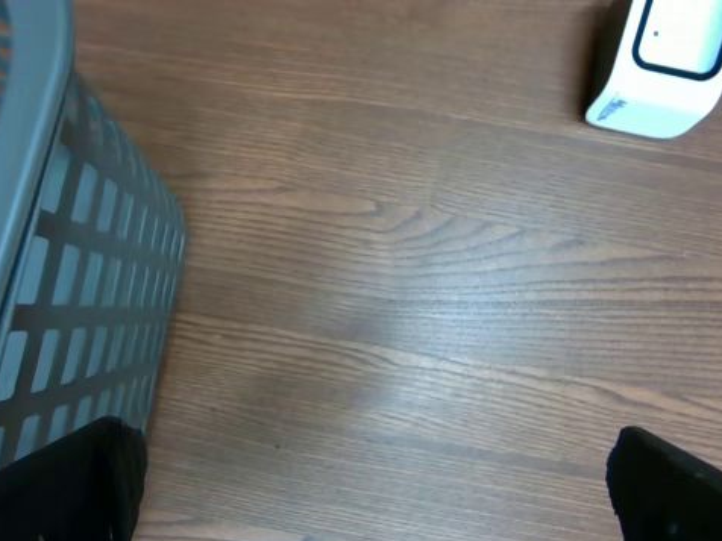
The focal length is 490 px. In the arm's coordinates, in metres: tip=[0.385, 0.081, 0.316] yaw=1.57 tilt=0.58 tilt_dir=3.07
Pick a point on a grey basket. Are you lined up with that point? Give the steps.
Grey basket: at (8, 206)
Spot straight below the gripper: (353, 360)
Offset right in the image ≈ -0.100 m
Offset up in the image ≈ 0.056 m
Image right, in the arm's axes = (cos(yaw), sin(yaw)) = (cos(1.57), sin(1.57)) = (0.001, 1.000)
Image up, in the arm's axes = (-sin(yaw), cos(yaw)) = (-1.000, 0.001)
Move = offset right × image right + offset up × image up = -0.100 × (0.001, 1.000) + 0.056 × (-1.000, 0.001) = (-0.056, -0.100) m
Target = tip + move = (0.385, 0.081) + (-0.056, -0.100) = (0.329, -0.019) m
Length of the move = √((-0.056)² + (-0.100)²) = 0.115 m
Lined up (within 0.02 m)? 0.115 ≥ 0.02, so no
